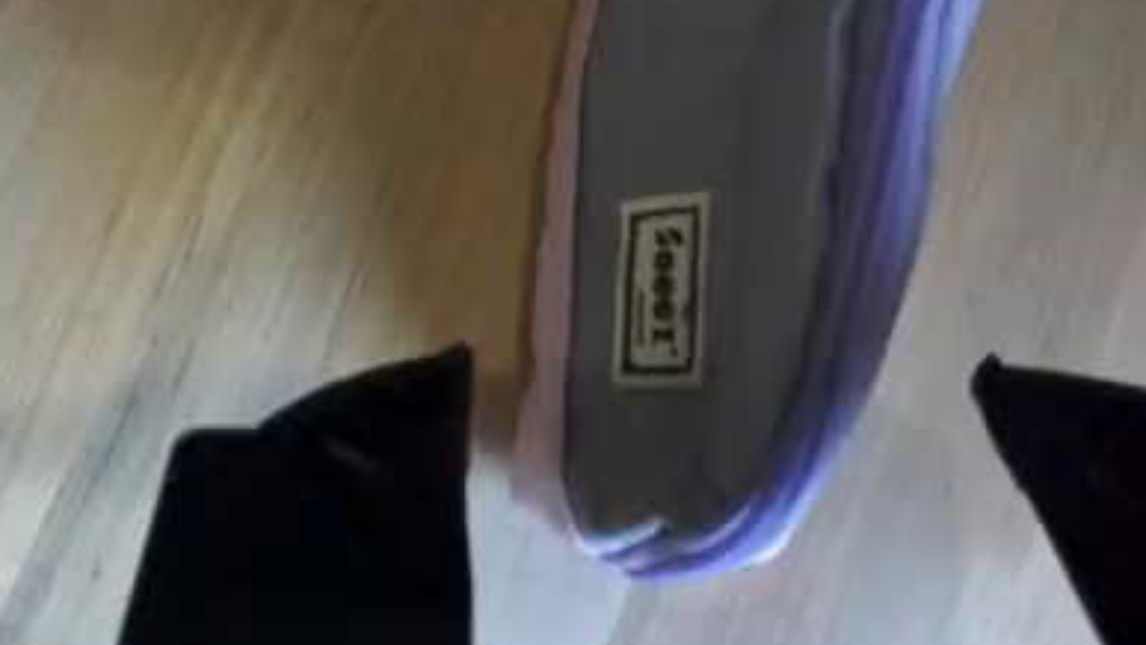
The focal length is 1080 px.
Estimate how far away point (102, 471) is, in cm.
26.0
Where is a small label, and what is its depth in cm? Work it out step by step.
Location: (661, 220)
Endpoints: (657, 384), (664, 198)
Size in the image = sqrt((664 - 657)**2 + (384 - 198)**2) = 186 px
Real size ~ 3.8 cm
Depth = focal length * real size / size in the image = 1080 * 3.8 / 186 = 22.1 cm
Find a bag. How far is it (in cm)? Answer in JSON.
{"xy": [789, 113], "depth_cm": 19.1}
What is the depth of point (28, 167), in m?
0.27
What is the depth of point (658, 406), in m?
0.21
